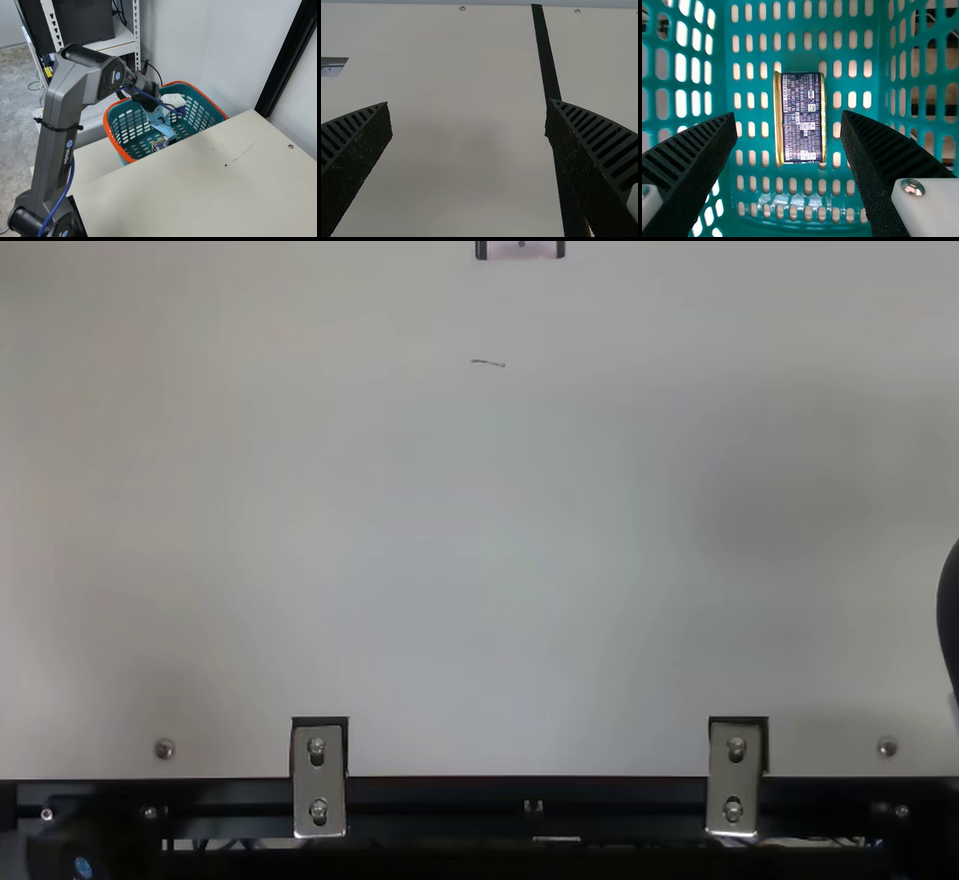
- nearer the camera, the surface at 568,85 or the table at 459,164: the table at 459,164
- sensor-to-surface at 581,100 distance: 36 cm
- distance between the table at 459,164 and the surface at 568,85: 22 cm
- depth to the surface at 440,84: 39 cm
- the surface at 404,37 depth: 46 cm
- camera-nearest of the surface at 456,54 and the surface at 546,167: the surface at 546,167
